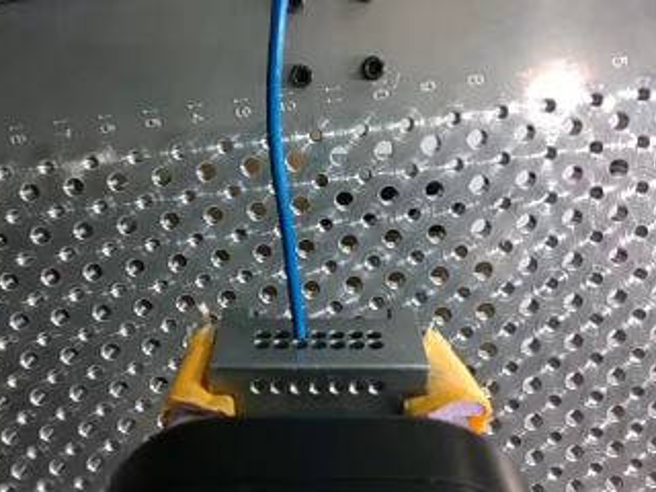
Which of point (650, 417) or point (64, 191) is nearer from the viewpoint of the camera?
point (64, 191)

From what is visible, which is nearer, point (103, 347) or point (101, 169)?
point (101, 169)

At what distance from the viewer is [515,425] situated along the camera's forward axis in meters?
0.306

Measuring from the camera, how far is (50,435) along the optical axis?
30.7 cm

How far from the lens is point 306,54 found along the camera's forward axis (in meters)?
0.263

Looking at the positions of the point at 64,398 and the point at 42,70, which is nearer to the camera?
the point at 42,70

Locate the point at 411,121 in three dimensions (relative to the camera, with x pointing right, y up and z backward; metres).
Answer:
(0.036, 0.054, -0.273)

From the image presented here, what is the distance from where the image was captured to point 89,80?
0.264 m

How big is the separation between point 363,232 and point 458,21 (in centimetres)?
9.7

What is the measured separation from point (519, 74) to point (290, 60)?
9.7cm

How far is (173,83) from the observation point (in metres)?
0.265

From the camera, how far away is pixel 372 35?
26.2 cm

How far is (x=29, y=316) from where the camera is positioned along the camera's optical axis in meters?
0.290

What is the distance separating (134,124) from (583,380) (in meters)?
0.242

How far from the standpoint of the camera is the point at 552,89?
10.54 inches

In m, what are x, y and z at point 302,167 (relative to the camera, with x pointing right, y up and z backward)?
(-0.011, 0.035, -0.275)

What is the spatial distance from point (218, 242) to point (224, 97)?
65mm

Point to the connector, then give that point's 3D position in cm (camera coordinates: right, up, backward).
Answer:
(318, 355), at (-0.2, -2.0, -11.3)
